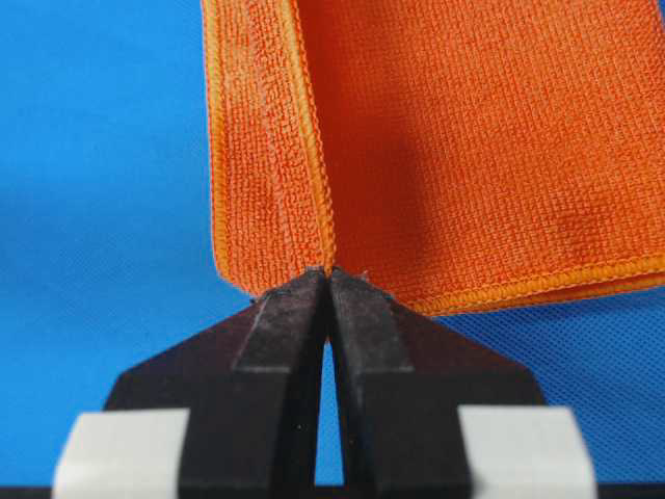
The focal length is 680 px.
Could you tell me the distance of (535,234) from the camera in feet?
0.61

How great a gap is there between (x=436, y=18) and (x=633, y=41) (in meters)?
0.06

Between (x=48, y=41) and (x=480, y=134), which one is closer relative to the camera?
(x=480, y=134)

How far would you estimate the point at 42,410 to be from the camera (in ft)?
0.80

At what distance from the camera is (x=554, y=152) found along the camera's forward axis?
189 mm

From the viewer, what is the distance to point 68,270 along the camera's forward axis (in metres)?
0.25

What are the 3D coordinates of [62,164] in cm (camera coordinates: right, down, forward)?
(-10.1, -3.6, 25.6)

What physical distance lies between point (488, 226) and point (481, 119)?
32 mm

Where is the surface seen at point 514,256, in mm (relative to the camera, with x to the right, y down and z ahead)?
(51, -1, 185)

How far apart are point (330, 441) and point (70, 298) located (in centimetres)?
11.0

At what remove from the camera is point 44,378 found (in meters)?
0.25

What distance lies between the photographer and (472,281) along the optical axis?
18.5 centimetres

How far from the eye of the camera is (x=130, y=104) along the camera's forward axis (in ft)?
0.83

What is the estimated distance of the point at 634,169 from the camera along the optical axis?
185mm

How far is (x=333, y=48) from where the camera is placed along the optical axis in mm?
200

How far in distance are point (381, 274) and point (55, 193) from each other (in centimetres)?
13.9

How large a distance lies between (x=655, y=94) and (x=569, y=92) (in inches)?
0.90

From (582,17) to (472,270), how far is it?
0.08 m

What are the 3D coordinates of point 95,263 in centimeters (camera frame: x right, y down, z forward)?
(-8.5, 0.2, 24.7)

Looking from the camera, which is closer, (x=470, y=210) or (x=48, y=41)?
(x=470, y=210)
